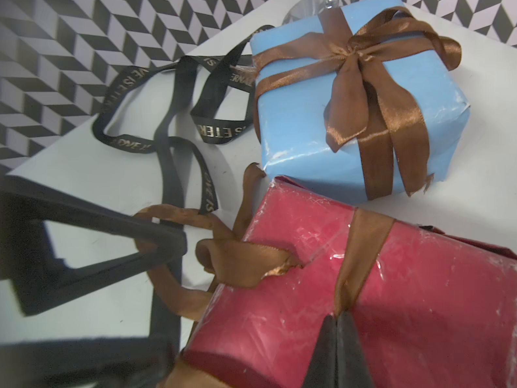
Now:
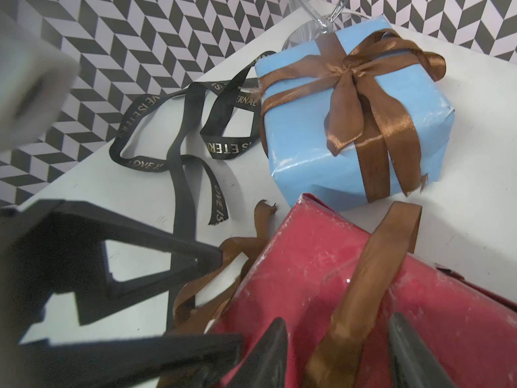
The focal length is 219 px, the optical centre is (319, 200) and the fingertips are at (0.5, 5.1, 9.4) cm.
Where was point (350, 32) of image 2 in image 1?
[358, 8]
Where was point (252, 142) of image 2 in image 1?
[246, 126]
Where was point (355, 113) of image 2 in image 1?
[359, 104]
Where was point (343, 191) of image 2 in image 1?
[341, 188]
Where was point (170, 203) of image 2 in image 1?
[157, 189]
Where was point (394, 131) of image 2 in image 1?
[401, 126]
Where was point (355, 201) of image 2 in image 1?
[354, 197]
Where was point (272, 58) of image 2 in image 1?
[269, 33]
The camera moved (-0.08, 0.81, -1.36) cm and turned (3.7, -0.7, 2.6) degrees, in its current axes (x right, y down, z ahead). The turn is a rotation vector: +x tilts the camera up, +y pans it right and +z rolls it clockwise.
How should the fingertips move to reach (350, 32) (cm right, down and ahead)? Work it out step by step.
Same point in image 1: (358, 8)
Lens distortion: small
Without the rotation = (358, 8) rotated by (-3.7, 0.7, -2.6) degrees = (351, 30)
Disparity in y = 30 - 32 = -2 px, too small to triangulate
Depth by eye ≈ 20.8 cm
Right of the camera ≈ 2.9 cm
Down from the camera ≈ -14.9 cm
Offset = (right, down, depth) - fingertips = (2.9, -14.9, 20.8) - (0.5, 5.1, 9.4) = (2.4, -20.0, 11.4) cm
Between the fingers? no
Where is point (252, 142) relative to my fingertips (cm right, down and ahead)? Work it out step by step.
Same point in image 1: (246, 126)
Lens distortion: small
Without the rotation = (246, 126) rotated by (-3.7, 0.7, -2.6) degrees = (247, 145)
Disparity in x = 247 - 252 = -5 px, too small to triangulate
Depth by eye ≈ 28.1 cm
Right of the camera ≈ -8.6 cm
Down from the camera ≈ -7.0 cm
Offset = (right, down, depth) - fingertips = (-8.6, -7.0, 28.1) - (0.5, 5.1, 9.4) = (-9.1, -12.1, 18.7) cm
Between the fingers? no
